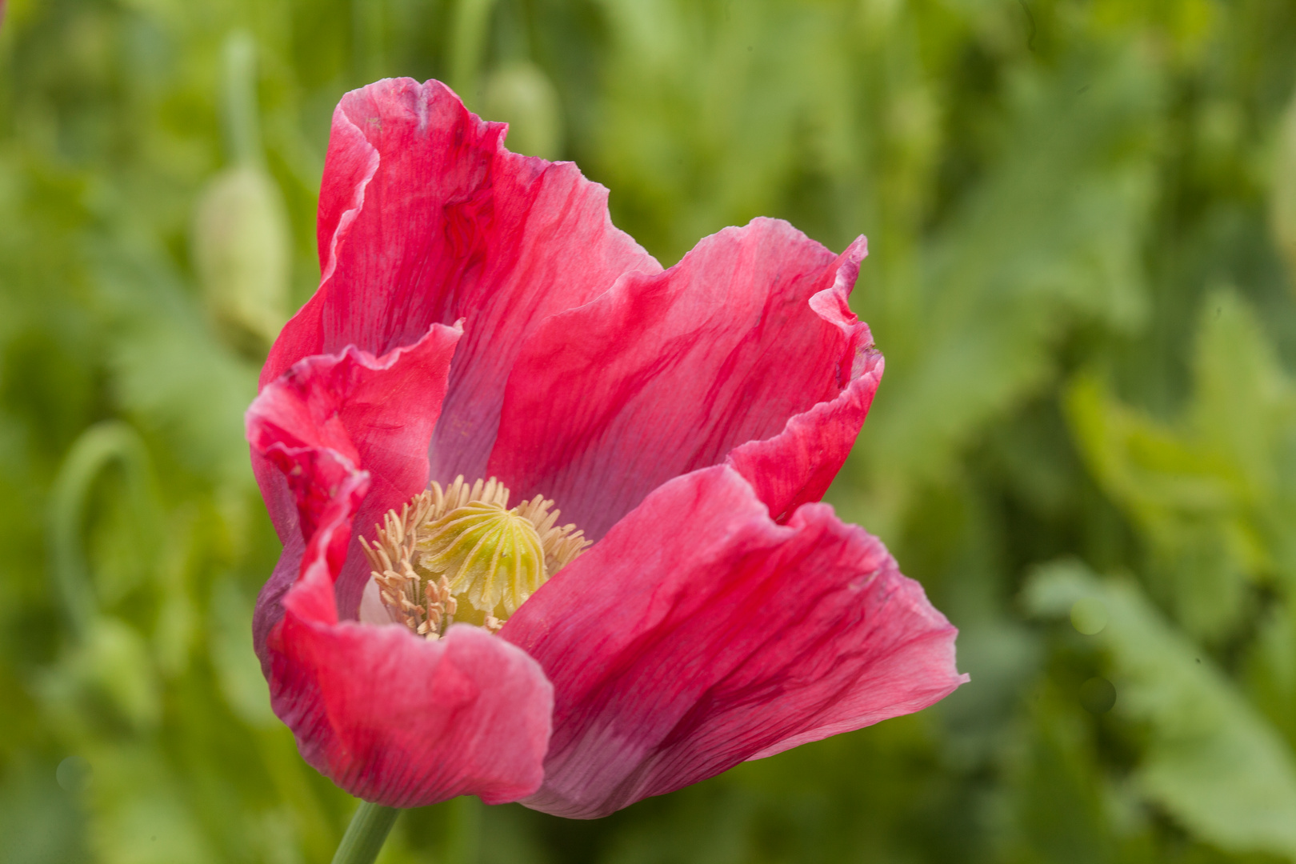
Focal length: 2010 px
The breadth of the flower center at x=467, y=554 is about 0.028 metres.
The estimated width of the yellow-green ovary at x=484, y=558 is 0.016 metres.
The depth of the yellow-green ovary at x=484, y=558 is 0.261 metres.
